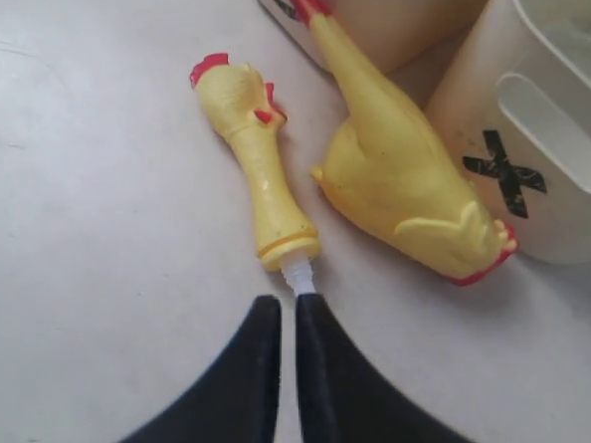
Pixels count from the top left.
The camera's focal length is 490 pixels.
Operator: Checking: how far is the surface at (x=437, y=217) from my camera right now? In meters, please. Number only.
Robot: 0.279
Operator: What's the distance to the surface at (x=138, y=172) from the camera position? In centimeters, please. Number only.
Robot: 32.4
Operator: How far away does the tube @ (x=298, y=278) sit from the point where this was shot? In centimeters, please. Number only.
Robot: 28.8
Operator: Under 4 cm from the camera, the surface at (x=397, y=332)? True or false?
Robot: false
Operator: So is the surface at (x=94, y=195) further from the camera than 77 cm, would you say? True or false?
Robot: false
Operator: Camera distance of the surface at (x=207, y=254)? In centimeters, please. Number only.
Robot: 31.0
